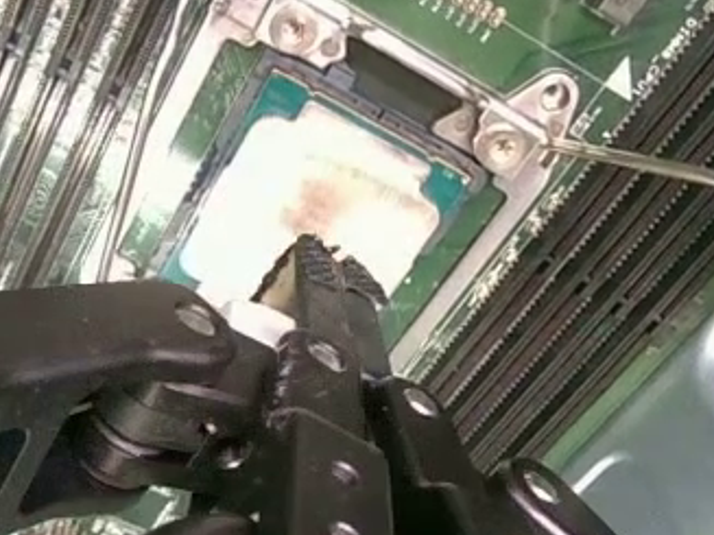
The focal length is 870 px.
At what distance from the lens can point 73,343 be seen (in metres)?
0.092

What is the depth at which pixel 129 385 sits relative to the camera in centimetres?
10.0

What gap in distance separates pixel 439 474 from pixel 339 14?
3.57 inches

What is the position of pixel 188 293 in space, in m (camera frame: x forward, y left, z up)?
(0.116, 0.023, -0.004)

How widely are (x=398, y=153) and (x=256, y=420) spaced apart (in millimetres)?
80

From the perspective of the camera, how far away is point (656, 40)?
0.569 ft

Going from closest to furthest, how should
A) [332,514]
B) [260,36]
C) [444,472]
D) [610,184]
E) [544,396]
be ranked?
[332,514], [444,472], [260,36], [610,184], [544,396]

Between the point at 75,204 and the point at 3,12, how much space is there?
4.0 centimetres

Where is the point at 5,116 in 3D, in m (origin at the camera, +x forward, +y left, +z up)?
(0.166, 0.069, 0.030)

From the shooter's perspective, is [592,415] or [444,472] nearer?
[444,472]

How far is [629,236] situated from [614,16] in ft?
0.149

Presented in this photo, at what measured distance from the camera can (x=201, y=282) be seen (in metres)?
0.182

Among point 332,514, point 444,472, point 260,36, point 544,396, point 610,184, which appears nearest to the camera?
point 332,514

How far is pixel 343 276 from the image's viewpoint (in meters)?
0.160

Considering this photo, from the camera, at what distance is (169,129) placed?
0.171 m

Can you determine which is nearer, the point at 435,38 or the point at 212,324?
the point at 212,324

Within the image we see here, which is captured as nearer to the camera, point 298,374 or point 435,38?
point 298,374

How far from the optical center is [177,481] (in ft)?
0.355

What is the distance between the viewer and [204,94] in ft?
0.554

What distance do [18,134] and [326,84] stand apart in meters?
0.061

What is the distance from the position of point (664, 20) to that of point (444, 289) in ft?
0.218

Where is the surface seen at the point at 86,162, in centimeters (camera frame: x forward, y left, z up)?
(17.3, 5.5, 2.1)

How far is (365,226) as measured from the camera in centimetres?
17.8
